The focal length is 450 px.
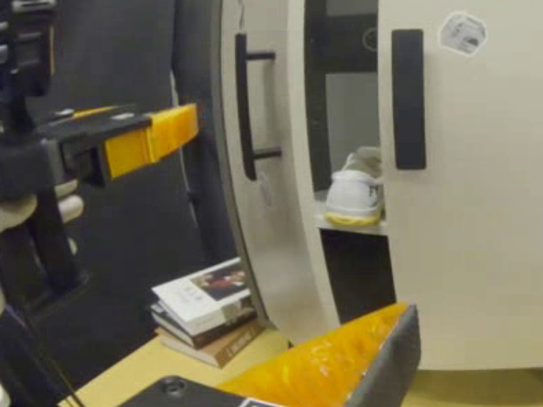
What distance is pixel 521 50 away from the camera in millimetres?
344

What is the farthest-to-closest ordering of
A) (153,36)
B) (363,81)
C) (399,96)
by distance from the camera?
(153,36) → (363,81) → (399,96)

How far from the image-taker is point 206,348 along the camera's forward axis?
2.508 ft

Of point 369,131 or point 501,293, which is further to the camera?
point 369,131

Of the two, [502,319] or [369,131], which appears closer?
[502,319]

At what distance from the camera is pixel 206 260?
138.4 centimetres

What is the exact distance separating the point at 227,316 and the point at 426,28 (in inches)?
25.15

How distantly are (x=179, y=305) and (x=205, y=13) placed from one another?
84.8 centimetres

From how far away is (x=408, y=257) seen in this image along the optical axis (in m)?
0.487

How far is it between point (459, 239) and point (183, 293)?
22.77 inches

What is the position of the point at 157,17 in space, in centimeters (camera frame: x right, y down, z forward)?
(-38.5, -53.6, 113.6)

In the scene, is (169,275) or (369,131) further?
(169,275)

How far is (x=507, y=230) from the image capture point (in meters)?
0.418

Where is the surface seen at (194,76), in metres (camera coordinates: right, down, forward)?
(-0.247, -0.378, 1.215)

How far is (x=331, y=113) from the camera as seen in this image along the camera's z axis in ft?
2.699

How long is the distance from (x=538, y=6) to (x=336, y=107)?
50.9cm

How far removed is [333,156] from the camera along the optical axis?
0.850 meters

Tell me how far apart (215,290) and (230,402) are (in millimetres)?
769

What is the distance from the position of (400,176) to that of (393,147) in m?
0.038

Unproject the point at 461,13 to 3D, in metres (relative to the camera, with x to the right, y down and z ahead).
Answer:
(0.170, -0.211, 0.360)

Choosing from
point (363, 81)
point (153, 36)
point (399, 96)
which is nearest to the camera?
point (399, 96)

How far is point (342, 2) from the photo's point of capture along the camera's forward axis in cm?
73.9

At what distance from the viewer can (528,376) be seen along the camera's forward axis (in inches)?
22.81
